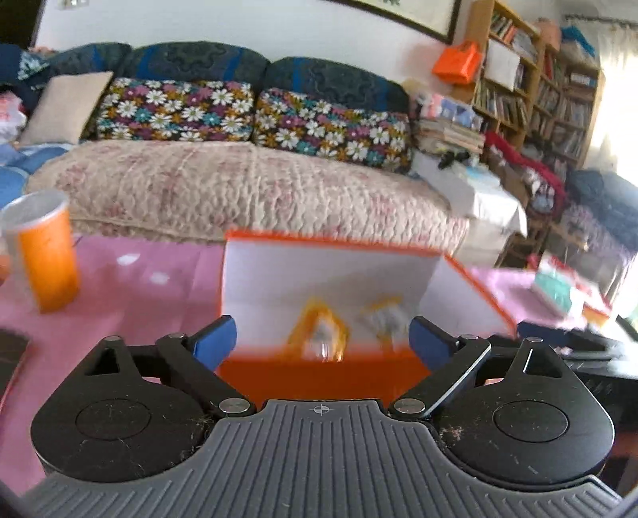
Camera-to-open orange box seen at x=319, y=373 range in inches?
7.3
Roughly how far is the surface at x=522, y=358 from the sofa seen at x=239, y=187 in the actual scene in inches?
30.6
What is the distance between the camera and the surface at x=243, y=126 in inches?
45.5
